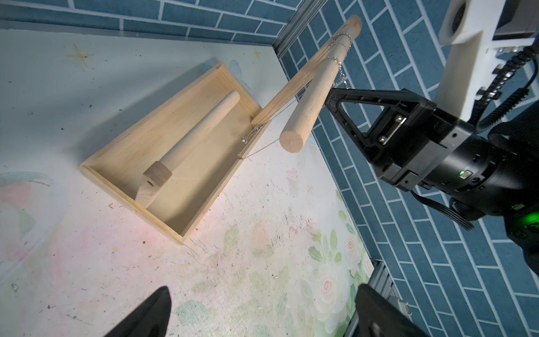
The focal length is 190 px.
the jewelry display stand at (186,192) left or right of hand: left
camera range to the jewelry display stand at (186,192) (mm): 314
